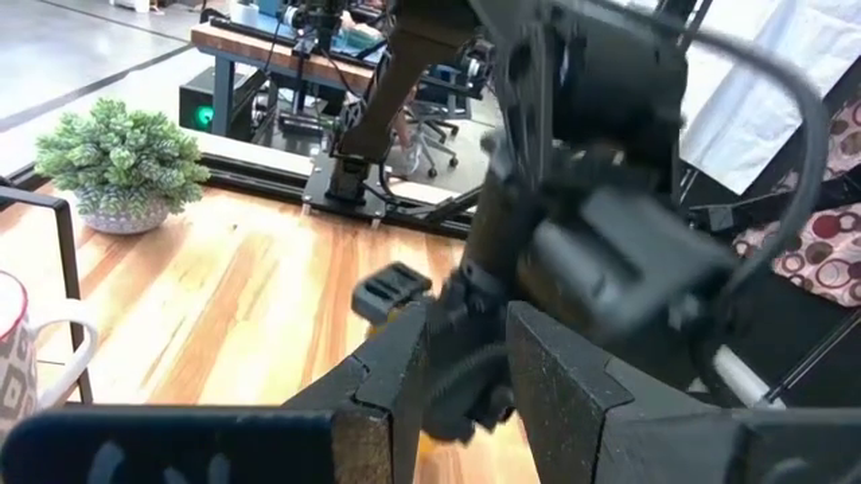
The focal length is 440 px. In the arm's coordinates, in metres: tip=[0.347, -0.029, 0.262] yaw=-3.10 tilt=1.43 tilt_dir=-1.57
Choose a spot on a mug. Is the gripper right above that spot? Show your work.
Mug: at (22, 321)
Where the gripper would land: below the image
Gap right in the image ≈ -0.189 m
Gap up in the image ≈ 0.080 m
Image right, in the arm's axes = (cos(yaw), sin(yaw)) = (cos(-3.10), sin(-3.10)) = (-0.999, -0.042)
Image up, in the arm's axes = (-sin(yaw), cos(yaw)) = (0.042, -0.999)
Move = gap right × image right + gap up × image up = -0.189 × (-0.999, -0.042) + 0.080 × (0.042, -0.999) = (0.192, -0.072) m
New position = tip + move = (0.347, -0.029) + (0.192, -0.072) = (0.539, -0.101) m
Length of the move = √(0.192² + (-0.072)²) = 0.205 m
Lined up (within 0.02 m)? 0.205 ≥ 0.02, so no
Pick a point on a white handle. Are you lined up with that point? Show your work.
White handle: at (67, 309)
Where the gripper would land: below the image
Gap right in the image ≈ -0.181 m
Gap up in the image ≈ 0.099 m
Image right, in the arm's axes = (cos(yaw), sin(yaw)) = (cos(-3.10), sin(-3.10)) = (-0.999, -0.042)
Image up, in the arm's axes = (-sin(yaw), cos(yaw)) = (0.042, -0.999)
Move = gap right × image right + gap up × image up = -0.181 × (-0.999, -0.042) + 0.099 × (0.042, -0.999) = (0.185, -0.091) m
New position = tip + move = (0.347, -0.029) + (0.185, -0.091) = (0.532, -0.120) m
Length of the move = √(0.185² + (-0.091)²) = 0.206 m
Lined up (within 0.02 m)? 0.206 ≥ 0.02, so no
